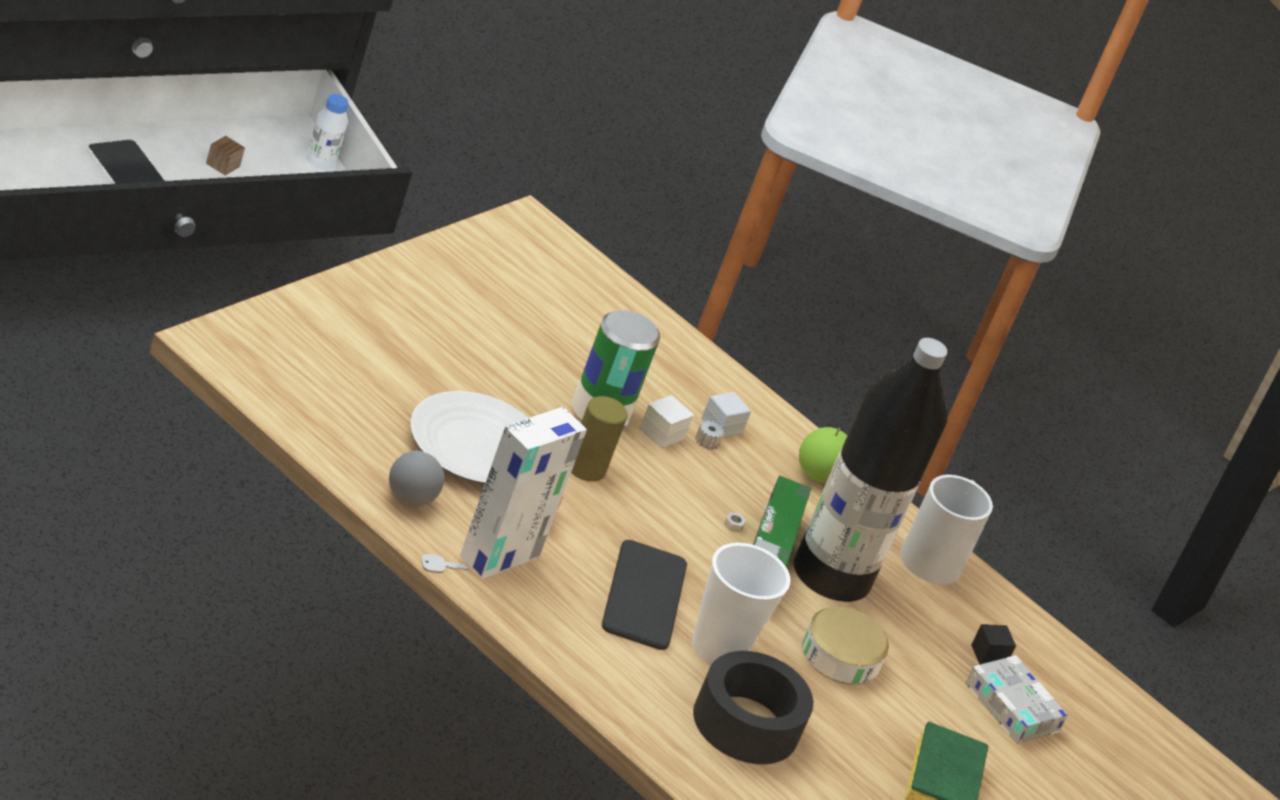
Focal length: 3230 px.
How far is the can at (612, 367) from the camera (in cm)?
344.5
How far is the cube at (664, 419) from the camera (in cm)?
356.6
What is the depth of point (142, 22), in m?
4.36
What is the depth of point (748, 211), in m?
4.50
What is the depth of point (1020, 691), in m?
3.31
